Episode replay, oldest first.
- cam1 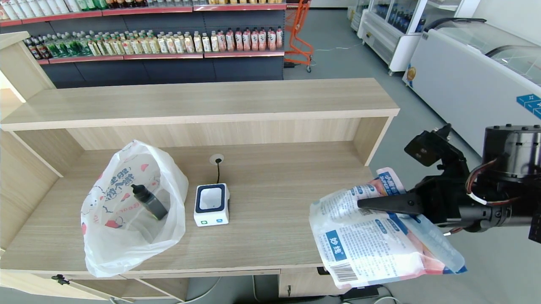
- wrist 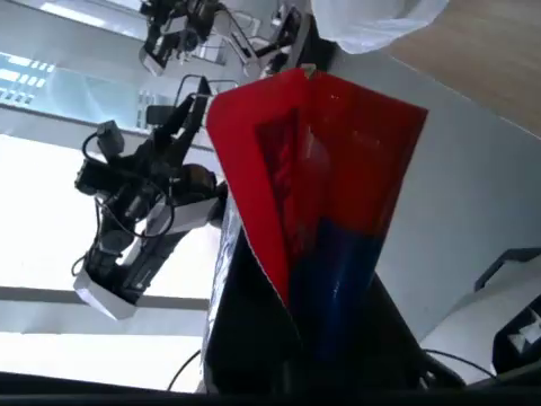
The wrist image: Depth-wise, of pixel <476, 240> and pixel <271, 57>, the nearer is pixel <476, 240>.
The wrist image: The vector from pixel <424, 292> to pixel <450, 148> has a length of 2 feet.
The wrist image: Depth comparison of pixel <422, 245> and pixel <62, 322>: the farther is pixel <62, 322>.
